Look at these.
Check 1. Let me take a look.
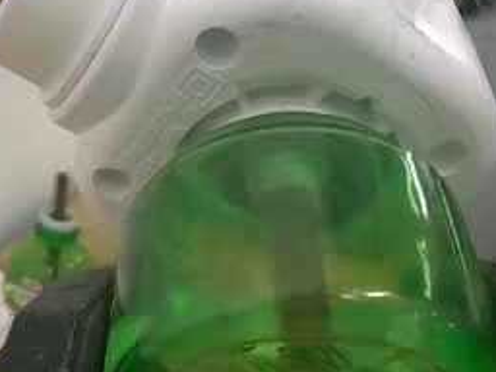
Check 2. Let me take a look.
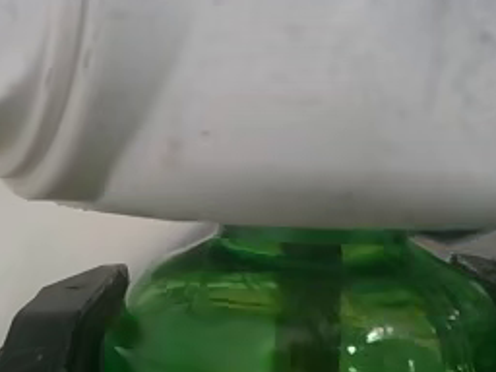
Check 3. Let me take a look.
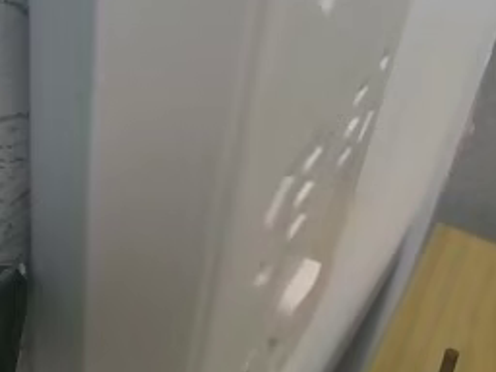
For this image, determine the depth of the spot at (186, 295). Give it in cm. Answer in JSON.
{"estimate_cm": 9.4}
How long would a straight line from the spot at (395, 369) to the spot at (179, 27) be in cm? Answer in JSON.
{"estimate_cm": 37.8}
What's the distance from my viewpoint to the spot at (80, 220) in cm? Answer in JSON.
{"estimate_cm": 9.0}
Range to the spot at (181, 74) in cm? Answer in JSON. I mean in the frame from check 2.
{"estimate_cm": 5.6}
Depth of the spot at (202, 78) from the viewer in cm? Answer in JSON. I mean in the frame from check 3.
{"estimate_cm": 8.1}
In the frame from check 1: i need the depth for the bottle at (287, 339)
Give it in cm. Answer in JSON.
{"estimate_cm": 7.0}
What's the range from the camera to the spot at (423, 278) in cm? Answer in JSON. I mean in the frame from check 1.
{"estimate_cm": 7.5}
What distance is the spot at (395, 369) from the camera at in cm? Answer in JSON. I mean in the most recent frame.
{"estimate_cm": 42.6}
